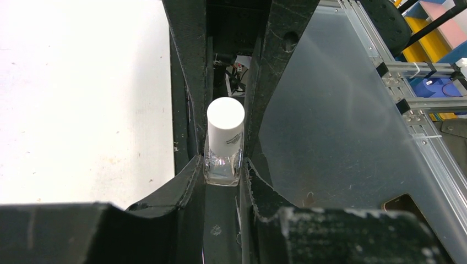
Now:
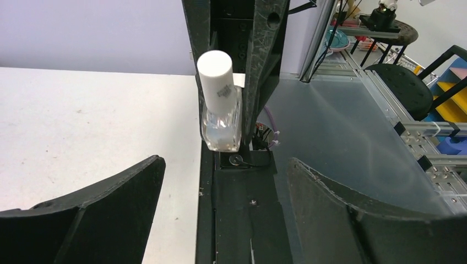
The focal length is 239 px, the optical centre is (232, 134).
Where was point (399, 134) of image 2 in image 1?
[381, 76]
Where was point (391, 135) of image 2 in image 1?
[372, 76]
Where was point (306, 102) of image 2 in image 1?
hidden
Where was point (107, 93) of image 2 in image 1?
[33, 21]
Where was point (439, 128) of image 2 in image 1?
[419, 69]
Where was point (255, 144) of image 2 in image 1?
[234, 88]
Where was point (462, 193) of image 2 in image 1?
[431, 135]
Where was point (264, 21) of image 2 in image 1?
moved
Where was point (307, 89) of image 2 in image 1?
hidden
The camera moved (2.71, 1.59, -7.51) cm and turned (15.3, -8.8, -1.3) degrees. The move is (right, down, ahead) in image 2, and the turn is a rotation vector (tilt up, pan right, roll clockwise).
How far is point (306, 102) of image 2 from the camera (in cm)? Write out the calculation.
In image 1: hidden, so can't triangulate
Estimated depth: about 72.1 cm
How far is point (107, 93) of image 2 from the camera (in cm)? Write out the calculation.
In image 1: (33, 21)
Lens distortion: small
Without the rotation = (33, 21) rotated by (-15.3, 8.8, 1.3) degrees = (102, 96)
Shift in x = 102 - 107 = -5 px, too small to triangulate
Estimated depth: about 66.2 cm
